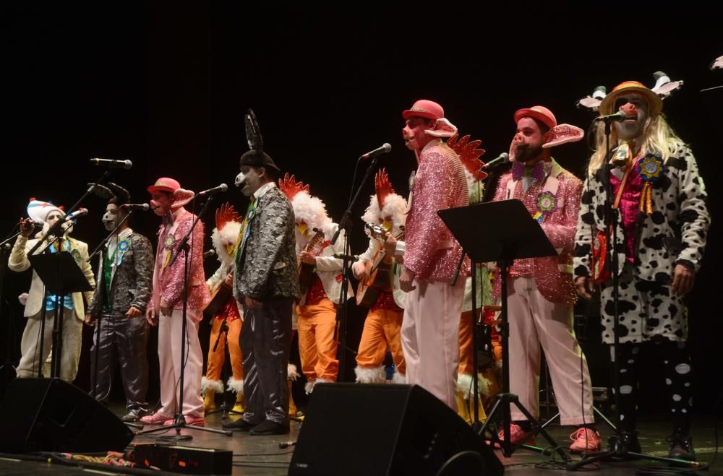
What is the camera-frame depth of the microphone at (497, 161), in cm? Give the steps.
Edges: (482, 166), (509, 155)
Physical size across the line of sight ≈ 17.1 cm
Size in the image = √((509 - 482)² + (166 - 155)²) = 29 px
Focal length ≈ 770 px
Distance from the camera = focal length · physical size / size in the image = 770 · 17.1 / 29 = 454.0 cm
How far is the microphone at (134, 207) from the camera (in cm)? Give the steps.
Edges: (121, 206), (150, 206)
Physical size across the line of sight ≈ 23.2 cm
Size in the image = 150 - 121 = 29 px
Distance from the camera = focal length · physical size / size in the image = 770 · 23.2 / 29 = 616.0 cm
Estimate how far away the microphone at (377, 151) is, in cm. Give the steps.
Edges: (361, 159), (390, 144)
Physical size across the line of sight ≈ 19.9 cm
Size in the image = √((390 - 361)² + (159 - 144)²) = 33 px
Distance from the camera = focal length · physical size / size in the image = 770 · 19.9 / 33 = 464.3 cm
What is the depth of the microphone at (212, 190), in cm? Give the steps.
Edges: (196, 194), (228, 187)
Physical size across the line of sight ≈ 23.5 cm
Size in the image = √((228 - 196)² + (194 - 187)²) = 33 px
Distance from the camera = focal length · physical size / size in the image = 770 · 23.5 / 33 = 548.3 cm
